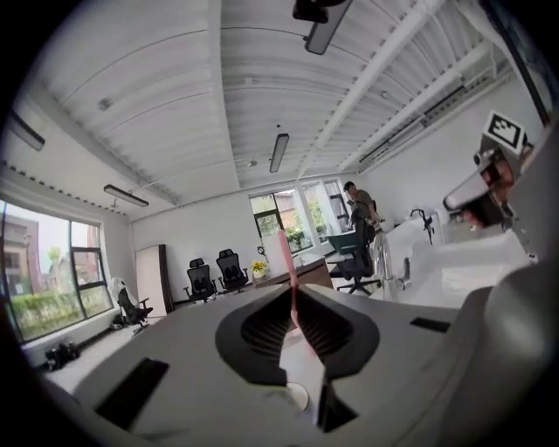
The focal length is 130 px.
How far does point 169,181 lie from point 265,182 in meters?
2.274

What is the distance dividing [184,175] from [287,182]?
2692 millimetres

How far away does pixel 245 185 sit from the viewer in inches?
130.82

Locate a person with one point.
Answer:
(360, 205)

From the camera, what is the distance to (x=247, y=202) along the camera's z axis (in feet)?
11.476

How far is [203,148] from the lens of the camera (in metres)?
1.737

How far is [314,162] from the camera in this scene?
3.484m

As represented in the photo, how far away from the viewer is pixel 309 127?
205.0 cm

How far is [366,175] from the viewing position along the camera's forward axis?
4.412 m

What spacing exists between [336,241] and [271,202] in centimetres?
210.5

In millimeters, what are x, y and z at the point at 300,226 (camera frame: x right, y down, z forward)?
(511, 116, 3947)

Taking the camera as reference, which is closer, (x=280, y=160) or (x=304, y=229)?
(x=280, y=160)

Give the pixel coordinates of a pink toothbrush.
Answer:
(287,265)

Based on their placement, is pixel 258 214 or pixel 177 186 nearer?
pixel 177 186

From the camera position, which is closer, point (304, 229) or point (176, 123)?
point (176, 123)

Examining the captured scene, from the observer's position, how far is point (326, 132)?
7.056 feet

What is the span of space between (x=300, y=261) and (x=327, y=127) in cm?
237.8

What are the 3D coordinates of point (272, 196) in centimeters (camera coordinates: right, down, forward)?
(-32.5, -76.3, 381.8)

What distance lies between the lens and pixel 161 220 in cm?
274.1
